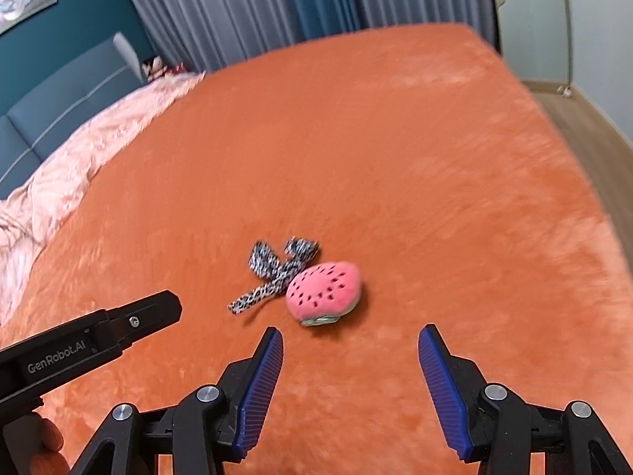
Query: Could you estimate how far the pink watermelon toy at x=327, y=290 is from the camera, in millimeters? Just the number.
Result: 266
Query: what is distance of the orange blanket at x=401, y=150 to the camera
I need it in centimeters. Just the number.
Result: 42.8
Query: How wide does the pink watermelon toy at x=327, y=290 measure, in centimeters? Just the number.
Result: 7.1
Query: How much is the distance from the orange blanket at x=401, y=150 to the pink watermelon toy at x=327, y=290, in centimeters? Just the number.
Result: 26.6
